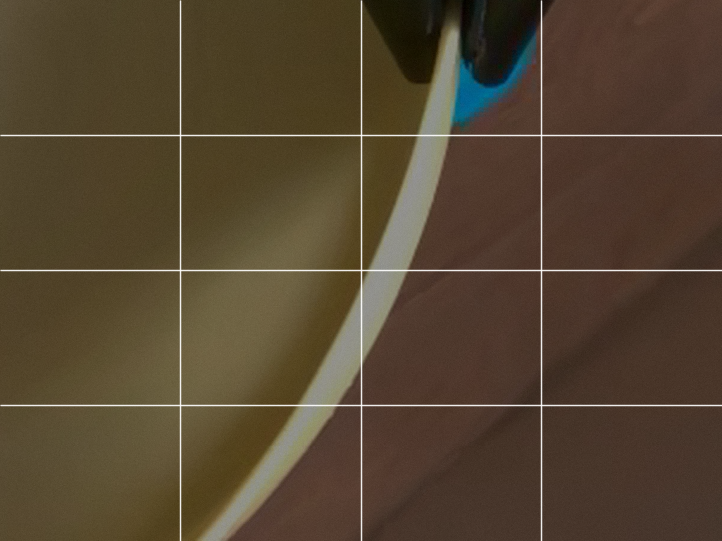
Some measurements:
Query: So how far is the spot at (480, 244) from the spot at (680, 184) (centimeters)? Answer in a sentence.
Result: A string stretched from the spot at (480, 244) to the spot at (680, 184) would measure 25.8 centimeters.
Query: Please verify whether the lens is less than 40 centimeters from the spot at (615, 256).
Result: no
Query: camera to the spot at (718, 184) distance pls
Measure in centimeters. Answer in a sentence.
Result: The camera is separated from the spot at (718, 184) by 72.4 centimeters.
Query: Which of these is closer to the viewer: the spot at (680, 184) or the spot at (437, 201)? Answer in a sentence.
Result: Of the spot at (680, 184) and the spot at (437, 201), nearest the camera position is the spot at (437, 201).
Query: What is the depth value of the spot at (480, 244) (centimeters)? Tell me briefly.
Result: The depth of the spot at (480, 244) is 53.4 centimeters.
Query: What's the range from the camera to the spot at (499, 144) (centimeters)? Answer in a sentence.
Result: From the viewpoint of this photo, the spot at (499, 144) is 50.9 centimeters away.
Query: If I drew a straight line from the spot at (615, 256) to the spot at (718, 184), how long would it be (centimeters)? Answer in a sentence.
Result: In the real scene, the spot at (615, 256) and the spot at (718, 184) are separated by 16.3 centimeters, point to point.
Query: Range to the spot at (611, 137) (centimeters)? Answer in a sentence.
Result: The distance between the lens and the spot at (611, 137) is 58.4 centimeters.
